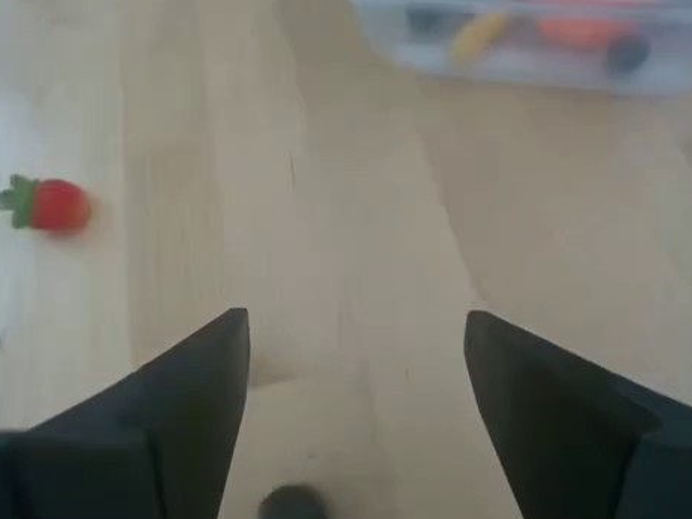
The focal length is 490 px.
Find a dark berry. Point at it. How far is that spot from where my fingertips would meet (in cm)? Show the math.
Where the fingertips would meet: pixel (365, 339), depth ≈ 10.9 cm
Dark berry: pixel (290, 507), depth ≈ 17.1 cm
Ahead = object depth − fingertip depth = 17.1 − 10.9 = 6.2 cm
Right of the fingertips ≈ -2.0 cm
Down from the fingertips ≈ 7.1 cm
Straight-line distance = √(ahead² + right² + down²) = √(6.2² + (-2.0)² + 7.1²) = 9.6 cm
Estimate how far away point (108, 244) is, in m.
0.248
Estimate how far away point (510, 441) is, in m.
0.089
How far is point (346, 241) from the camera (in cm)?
21.7
